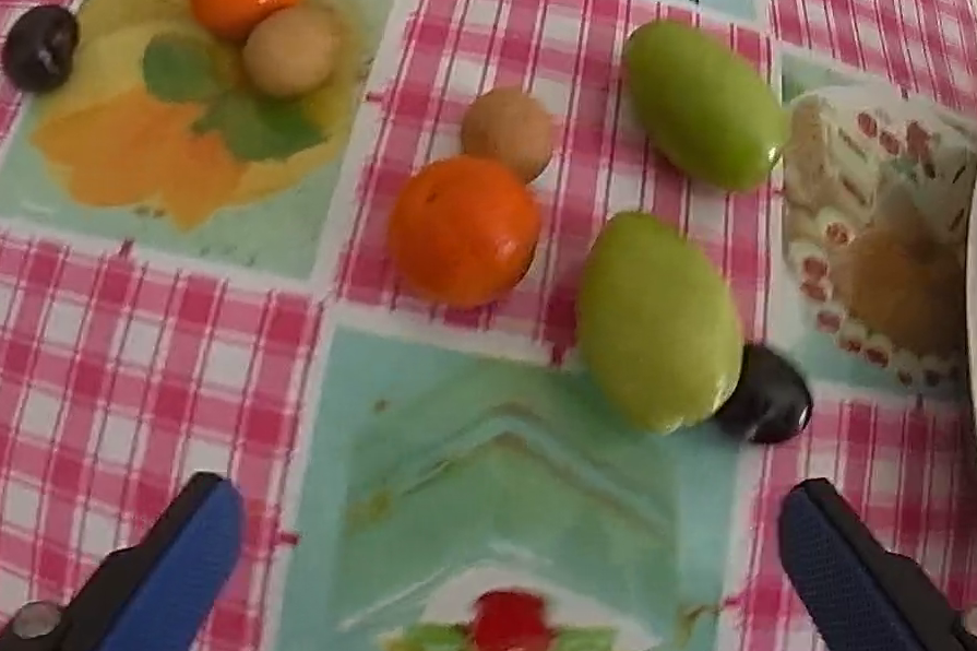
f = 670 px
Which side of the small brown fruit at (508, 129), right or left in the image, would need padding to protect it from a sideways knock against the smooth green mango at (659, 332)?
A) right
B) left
A
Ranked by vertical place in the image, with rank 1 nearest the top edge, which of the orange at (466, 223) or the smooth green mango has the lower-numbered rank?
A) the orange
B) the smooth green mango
A
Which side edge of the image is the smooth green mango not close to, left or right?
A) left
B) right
A
